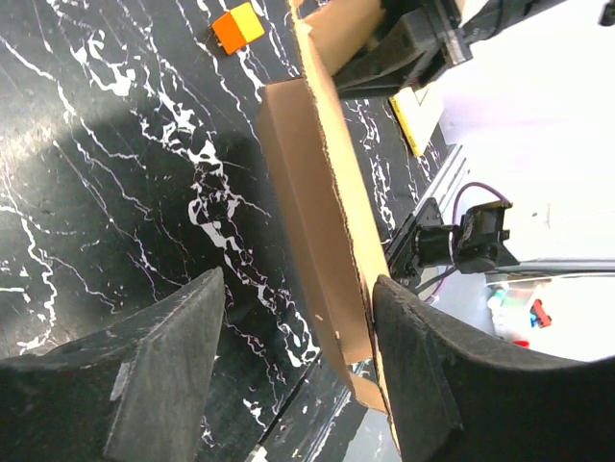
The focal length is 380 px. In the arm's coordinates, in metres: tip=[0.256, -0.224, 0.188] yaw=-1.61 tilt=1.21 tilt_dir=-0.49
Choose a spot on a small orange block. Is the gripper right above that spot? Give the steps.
Small orange block: at (237, 28)
Spot straight below the gripper: (114, 280)
Offset right in the image ≈ 0.075 m
Offset up in the image ≈ 0.217 m
Image right, in the arm's axes = (cos(yaw), sin(yaw)) = (cos(-1.61), sin(-1.61)) = (-0.039, -0.999)
Image up, in the arm's axes = (-sin(yaw), cos(yaw)) = (0.999, -0.039)
Move = offset right * image right + offset up * image up = 0.075 * (-0.039, -0.999) + 0.217 * (0.999, -0.039) = (0.214, -0.083) m
New position = tip + move = (0.256, -0.224) + (0.214, -0.083) = (0.470, -0.307) m
Length of the move = sqrt(0.214^2 + (-0.083)^2) = 0.230 m
Lined up (within 0.02 m)? 0.230 >= 0.02, so no
